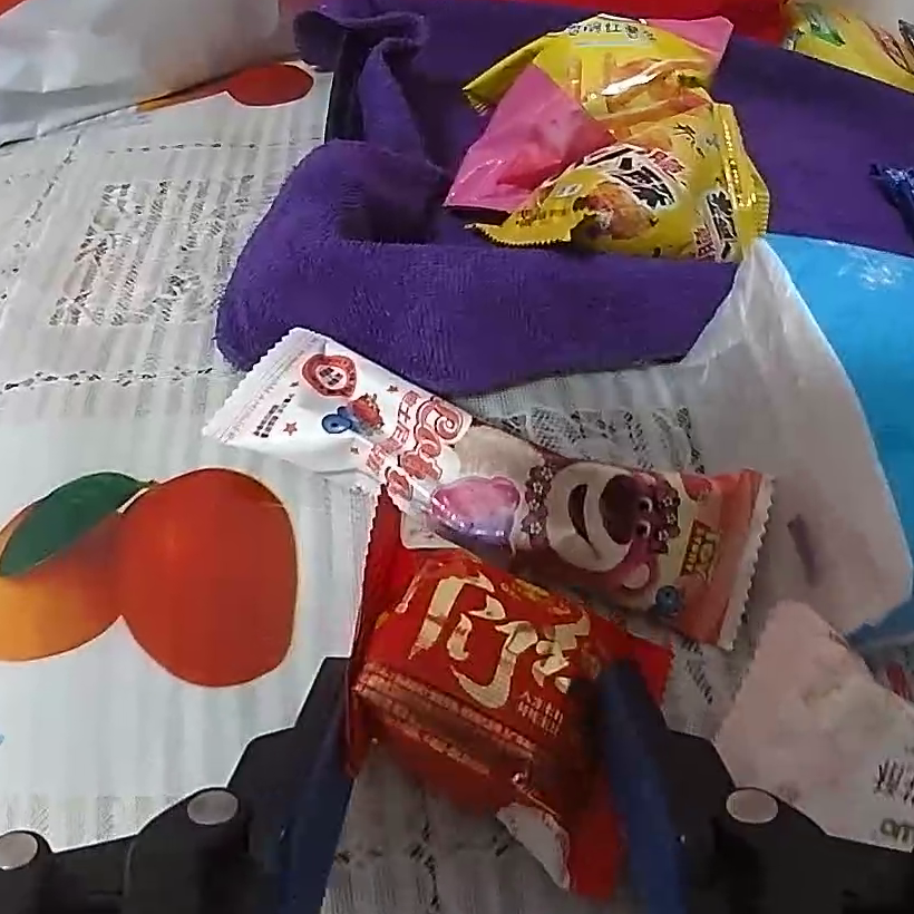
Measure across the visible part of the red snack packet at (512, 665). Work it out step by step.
True size ≈ 4.1 cm
Endpoints: (444, 794), (551, 592)
Apparent size = √((551 - 444)² + (794 - 592)²) = 229 px
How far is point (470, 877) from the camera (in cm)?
11.3
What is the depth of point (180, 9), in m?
0.209
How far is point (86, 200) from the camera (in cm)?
20.0
